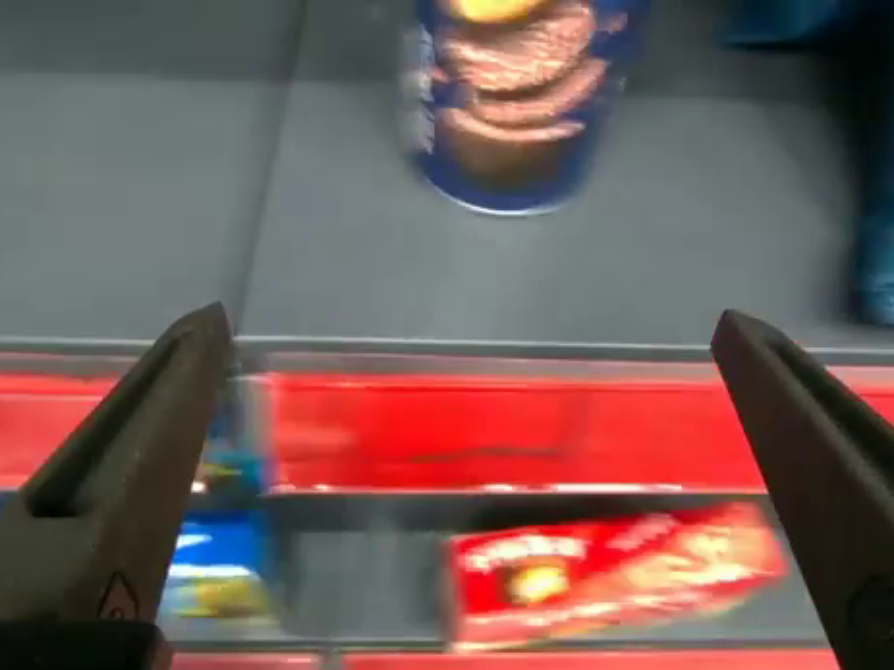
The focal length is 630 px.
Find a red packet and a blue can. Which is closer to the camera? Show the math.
Red packet: pixel (616, 572), depth ≈ 45.0 cm
Blue can: pixel (524, 87), depth ≈ 18.8 cm
Comparison: 18.8 < 45.0
Closer to the camera: blue can
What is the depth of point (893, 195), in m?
0.208
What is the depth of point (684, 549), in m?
0.460
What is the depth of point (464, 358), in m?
0.186
